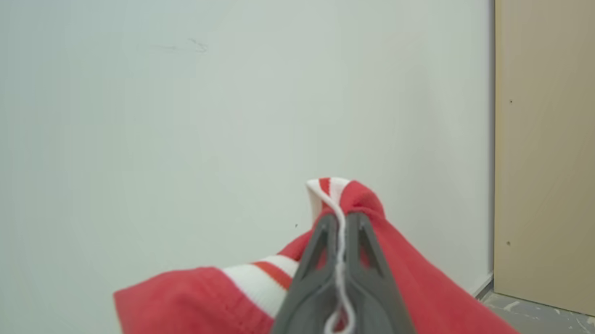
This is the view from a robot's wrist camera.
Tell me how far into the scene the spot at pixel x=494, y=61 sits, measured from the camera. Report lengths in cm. The camera is 111.8 cm from the spot at pixel x=494, y=61.
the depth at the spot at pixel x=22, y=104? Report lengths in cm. About 41.7 cm.
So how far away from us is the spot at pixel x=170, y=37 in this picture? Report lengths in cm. Around 52.1 cm.
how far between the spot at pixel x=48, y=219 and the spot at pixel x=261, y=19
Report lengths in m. It comes to 0.421 m.
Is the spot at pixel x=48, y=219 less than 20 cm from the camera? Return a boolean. False
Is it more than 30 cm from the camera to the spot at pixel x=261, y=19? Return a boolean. True
